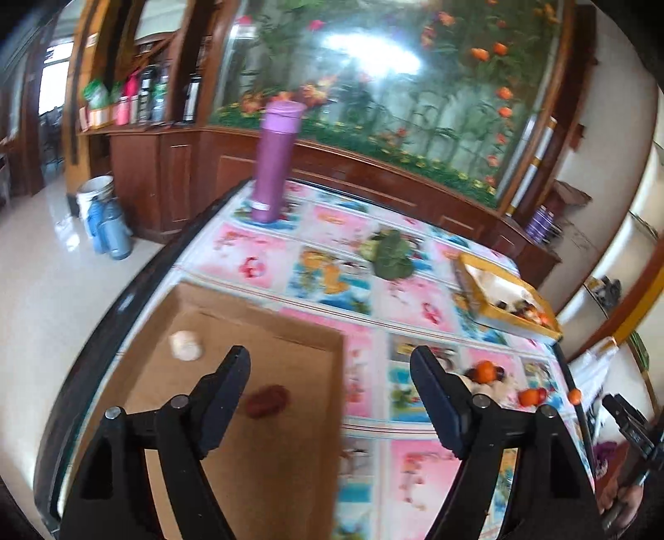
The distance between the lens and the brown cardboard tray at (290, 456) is 18.7 cm.
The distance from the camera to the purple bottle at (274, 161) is 38.5 cm.
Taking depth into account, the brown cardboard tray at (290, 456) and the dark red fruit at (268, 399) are 5.8 cm apart.
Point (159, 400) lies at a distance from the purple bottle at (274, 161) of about 37.7 cm.
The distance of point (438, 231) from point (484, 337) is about 31.2 cm.
